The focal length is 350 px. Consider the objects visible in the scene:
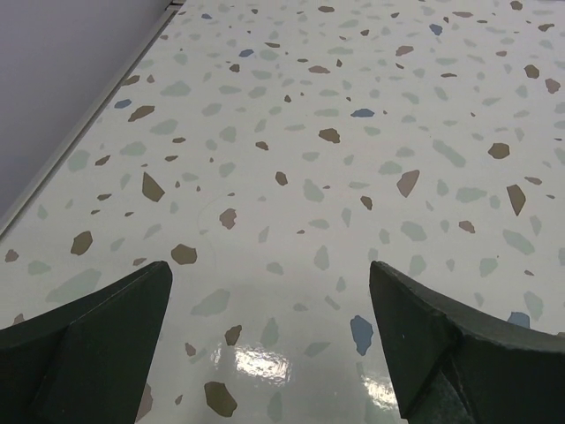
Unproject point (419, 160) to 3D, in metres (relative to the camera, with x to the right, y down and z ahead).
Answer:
(0.100, -0.042, 0.262)

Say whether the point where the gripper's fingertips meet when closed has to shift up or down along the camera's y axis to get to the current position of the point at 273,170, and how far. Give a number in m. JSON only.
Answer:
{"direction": "up", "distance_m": 0.058}

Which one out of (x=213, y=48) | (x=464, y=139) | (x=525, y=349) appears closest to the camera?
(x=525, y=349)

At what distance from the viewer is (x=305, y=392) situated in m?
0.180

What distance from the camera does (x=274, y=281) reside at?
215mm

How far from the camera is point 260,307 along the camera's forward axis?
8.12 inches

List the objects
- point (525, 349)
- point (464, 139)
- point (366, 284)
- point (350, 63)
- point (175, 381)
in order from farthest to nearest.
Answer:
point (350, 63)
point (464, 139)
point (366, 284)
point (175, 381)
point (525, 349)

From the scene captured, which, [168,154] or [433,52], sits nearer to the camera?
[168,154]

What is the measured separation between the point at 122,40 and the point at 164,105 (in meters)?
0.145

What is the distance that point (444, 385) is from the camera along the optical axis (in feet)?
0.275

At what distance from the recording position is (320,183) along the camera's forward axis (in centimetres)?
25.5

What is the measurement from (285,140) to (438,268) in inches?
5.91

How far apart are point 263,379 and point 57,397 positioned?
0.414ft

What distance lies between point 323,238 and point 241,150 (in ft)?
0.338

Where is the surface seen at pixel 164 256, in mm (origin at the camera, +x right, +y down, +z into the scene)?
(-82, 28, 229)

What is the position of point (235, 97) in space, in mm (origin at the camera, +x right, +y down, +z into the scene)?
(-49, -107, 315)

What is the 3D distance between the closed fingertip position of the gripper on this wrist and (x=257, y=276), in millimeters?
72

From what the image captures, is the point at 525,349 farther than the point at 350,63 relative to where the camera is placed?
No

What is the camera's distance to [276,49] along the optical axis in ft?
1.167

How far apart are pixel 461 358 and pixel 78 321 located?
0.091 m

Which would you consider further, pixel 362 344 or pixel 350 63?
pixel 350 63

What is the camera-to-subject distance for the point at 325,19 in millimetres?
381

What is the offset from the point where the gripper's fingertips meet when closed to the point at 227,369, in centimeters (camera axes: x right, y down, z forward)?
(-2.5, 6.1, 4.0)

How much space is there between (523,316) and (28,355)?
0.745 ft

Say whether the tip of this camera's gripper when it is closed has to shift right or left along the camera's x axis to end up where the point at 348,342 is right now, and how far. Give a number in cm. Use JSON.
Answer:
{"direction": "right", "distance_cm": 4.2}

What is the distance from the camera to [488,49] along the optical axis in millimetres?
335

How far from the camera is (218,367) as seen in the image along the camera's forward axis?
0.189 meters
